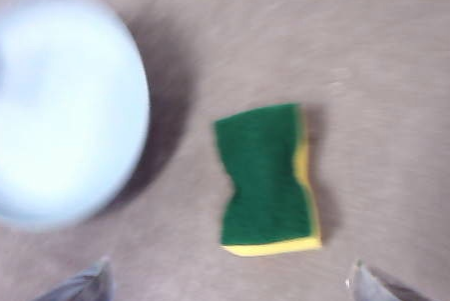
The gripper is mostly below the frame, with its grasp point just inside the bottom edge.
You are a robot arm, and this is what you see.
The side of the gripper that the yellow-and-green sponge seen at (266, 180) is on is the right.
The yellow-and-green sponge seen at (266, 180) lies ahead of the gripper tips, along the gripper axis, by 0.186 metres.
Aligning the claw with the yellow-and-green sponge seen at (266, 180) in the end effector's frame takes 0.022 metres to the right and 0.037 metres down.
